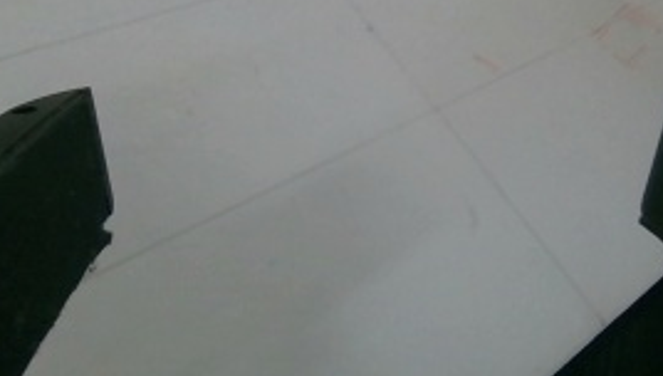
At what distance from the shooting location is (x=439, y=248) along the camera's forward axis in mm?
204

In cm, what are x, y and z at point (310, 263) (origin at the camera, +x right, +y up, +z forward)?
(-0.7, -2.6, 19.1)

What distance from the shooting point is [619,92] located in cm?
26.1

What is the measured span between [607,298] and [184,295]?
15.9cm

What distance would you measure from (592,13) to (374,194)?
0.580ft

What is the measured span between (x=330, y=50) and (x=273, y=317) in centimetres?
11.9

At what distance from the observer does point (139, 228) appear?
0.599 ft

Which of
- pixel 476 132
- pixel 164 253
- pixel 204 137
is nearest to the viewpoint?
pixel 164 253

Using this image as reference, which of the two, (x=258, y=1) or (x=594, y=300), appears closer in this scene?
(x=594, y=300)

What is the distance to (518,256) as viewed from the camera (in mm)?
209

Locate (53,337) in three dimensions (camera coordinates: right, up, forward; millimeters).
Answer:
(-83, -44, 163)

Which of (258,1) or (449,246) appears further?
(258,1)

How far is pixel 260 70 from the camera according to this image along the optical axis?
0.222m

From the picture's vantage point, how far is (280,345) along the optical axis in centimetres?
17.6

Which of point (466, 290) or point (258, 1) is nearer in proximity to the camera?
point (466, 290)

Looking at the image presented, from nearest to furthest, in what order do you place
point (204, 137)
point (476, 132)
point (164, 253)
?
point (164, 253) → point (204, 137) → point (476, 132)

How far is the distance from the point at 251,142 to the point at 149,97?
42mm

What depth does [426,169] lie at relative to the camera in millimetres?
218

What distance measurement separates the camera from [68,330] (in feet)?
0.539

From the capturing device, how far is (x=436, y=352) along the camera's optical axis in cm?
18.6

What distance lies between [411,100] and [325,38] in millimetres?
48

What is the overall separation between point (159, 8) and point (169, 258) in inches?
4.38

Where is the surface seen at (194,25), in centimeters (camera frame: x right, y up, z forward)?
(-5.8, 6.9, 22.6)
